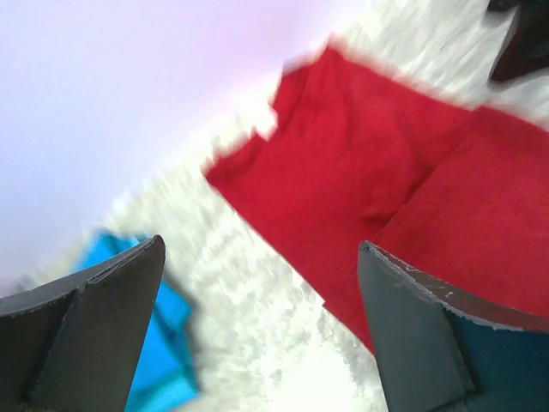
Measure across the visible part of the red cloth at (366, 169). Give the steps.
Real size ≈ 23.6 cm
Edges: (286, 258), (432, 98)
Apparent size = sqrt((432 - 286)^2 + (258 - 98)^2) = 217 px
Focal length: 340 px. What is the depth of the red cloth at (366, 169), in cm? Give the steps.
Distance from the camera = focal length * real size / apparent size = 340 * 23.6 / 217 = 37.0 cm
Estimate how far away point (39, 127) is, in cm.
37.9
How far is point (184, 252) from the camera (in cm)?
41.8
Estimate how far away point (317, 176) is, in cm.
37.4
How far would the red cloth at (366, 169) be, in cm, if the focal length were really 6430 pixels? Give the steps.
Distance from the camera = focal length * real size / apparent size = 6430 * 23.6 / 217 = 699.3 cm
